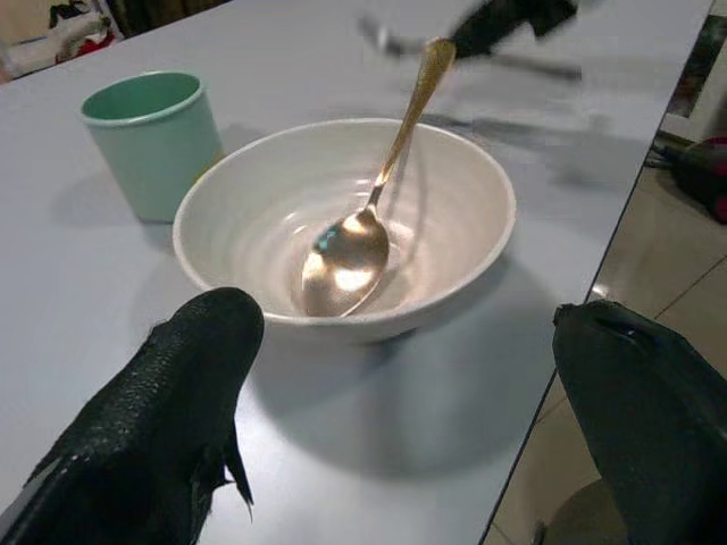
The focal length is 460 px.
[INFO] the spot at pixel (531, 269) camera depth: 28.3 centimetres
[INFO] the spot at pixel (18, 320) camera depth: 27.0 centimetres
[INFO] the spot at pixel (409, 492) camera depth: 19.6 centimetres
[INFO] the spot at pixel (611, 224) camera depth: 30.7 centimetres
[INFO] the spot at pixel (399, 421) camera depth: 21.7 centimetres
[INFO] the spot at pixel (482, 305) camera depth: 26.4 centimetres
